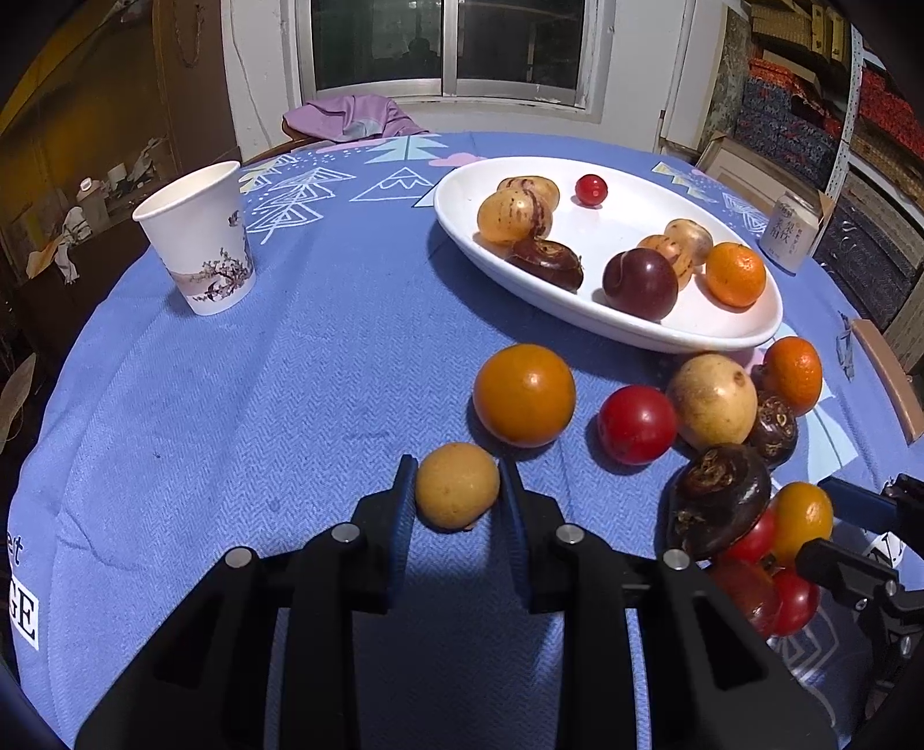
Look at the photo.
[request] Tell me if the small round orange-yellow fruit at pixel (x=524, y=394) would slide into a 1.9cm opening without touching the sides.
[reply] no
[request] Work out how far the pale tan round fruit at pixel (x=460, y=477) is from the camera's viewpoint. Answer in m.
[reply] Roughly 0.106m.
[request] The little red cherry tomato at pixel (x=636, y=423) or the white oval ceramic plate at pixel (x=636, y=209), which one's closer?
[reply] The little red cherry tomato is the nearer one.
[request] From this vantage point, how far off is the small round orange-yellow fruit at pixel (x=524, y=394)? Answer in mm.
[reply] Somewhere near 118mm.
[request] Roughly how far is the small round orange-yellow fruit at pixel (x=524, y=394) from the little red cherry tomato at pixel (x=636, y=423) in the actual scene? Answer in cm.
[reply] Roughly 4.3cm.
